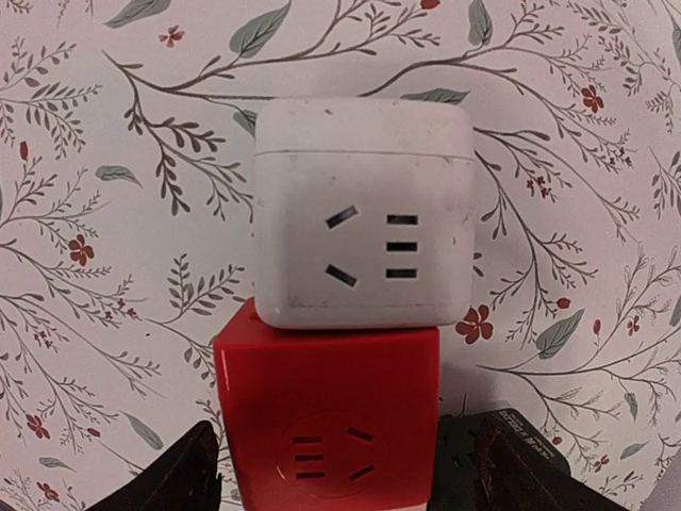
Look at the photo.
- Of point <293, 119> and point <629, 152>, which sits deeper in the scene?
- point <629, 152>
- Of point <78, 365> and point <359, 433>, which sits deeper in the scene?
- point <78, 365>
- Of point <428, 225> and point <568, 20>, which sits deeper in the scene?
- point <568, 20>
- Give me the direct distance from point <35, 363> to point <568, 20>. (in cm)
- 33.1cm
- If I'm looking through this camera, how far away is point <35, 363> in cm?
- 14.1cm
